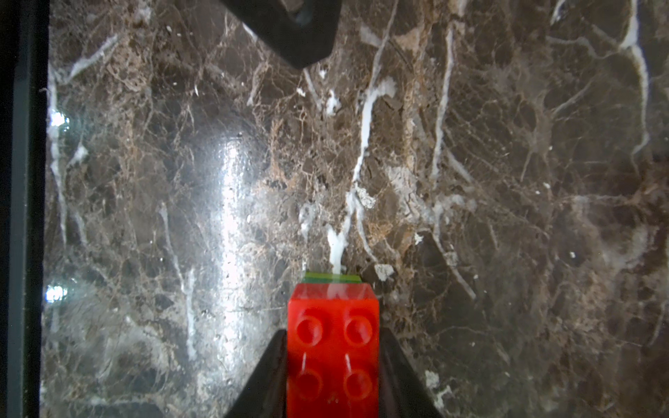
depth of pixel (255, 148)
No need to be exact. 0.13m
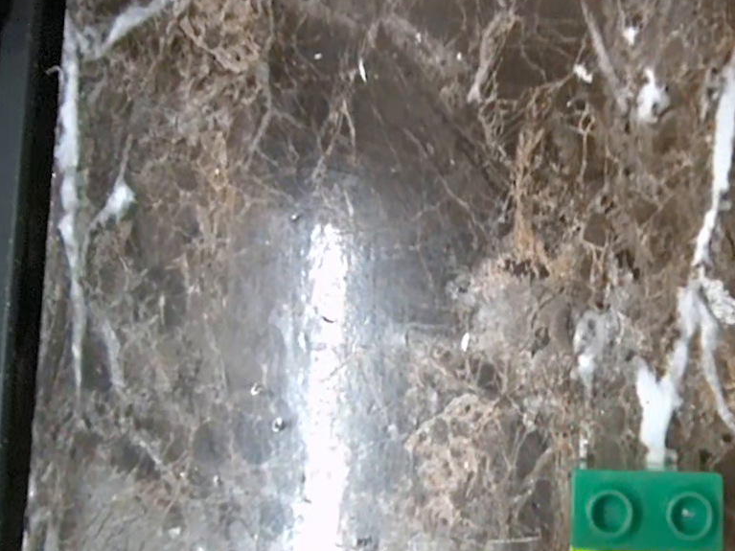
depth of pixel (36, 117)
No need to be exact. 0.22m
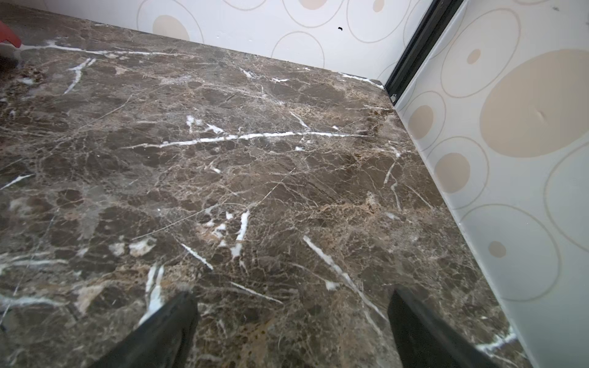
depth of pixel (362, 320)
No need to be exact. 0.16m
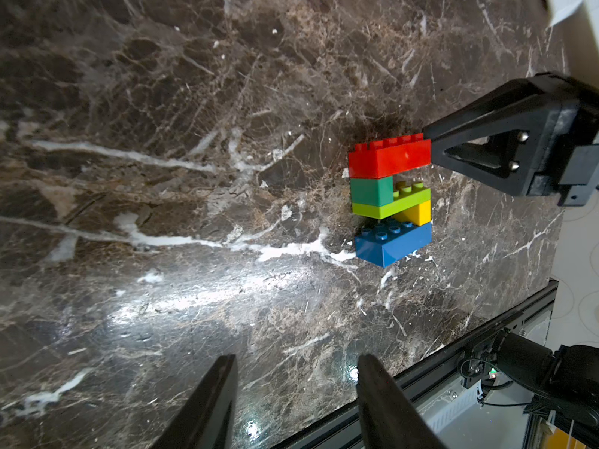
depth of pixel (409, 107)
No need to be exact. 0.24m
